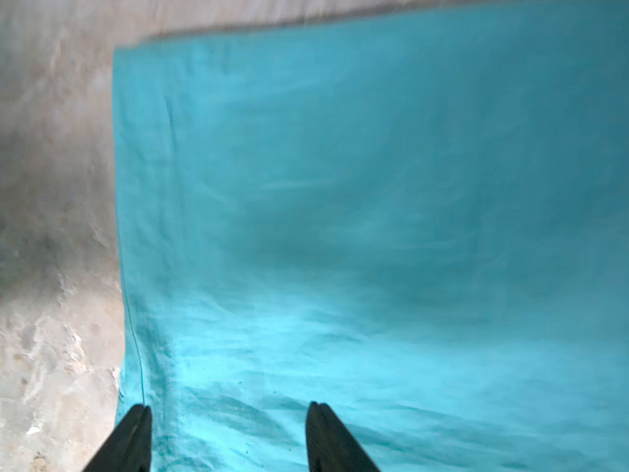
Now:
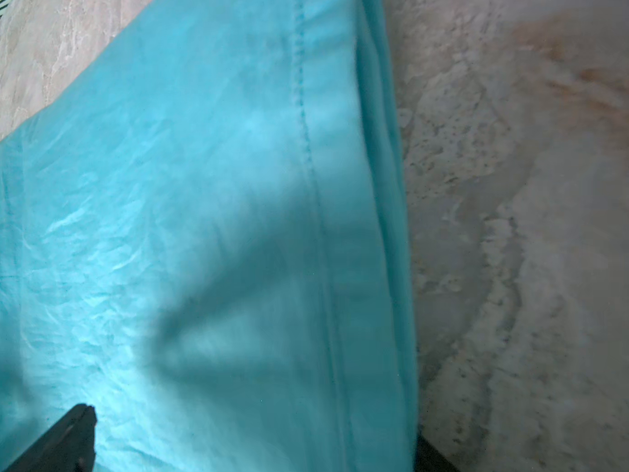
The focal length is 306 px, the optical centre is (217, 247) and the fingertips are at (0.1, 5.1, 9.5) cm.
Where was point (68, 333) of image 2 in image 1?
[282, 299]
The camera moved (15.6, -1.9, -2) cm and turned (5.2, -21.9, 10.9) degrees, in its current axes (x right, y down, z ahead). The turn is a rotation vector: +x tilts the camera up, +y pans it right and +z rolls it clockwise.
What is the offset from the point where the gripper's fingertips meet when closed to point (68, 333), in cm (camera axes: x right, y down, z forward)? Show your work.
Match in image 1: (282, 299)
Lens distortion: small
Without the rotation = (282, 299) rotated by (-5.2, 21.9, -10.9) degrees = (439, 312)
Shift in x = 439 - 68 = 371 px
Pixels from centre = 439 - 217 = 222 px
Depth = (focal length · move right - pixels from centre · move ahead) / shift = (306 · 15.6 - 222 · (-2)) / 371 = (4773.6 - (-444)) / 371 = 5217.6 / 371 = 14.1 cm
Right of the camera ≈ -6.9 cm
Down from the camera ≈ 3.7 cm
Offset = (right, down, depth) - fingertips = (-6.9, 3.7, 14.1) - (0.1, 5.1, 9.5) = (-7.0, -1.4, 4.6) cm
Between the fingers? no
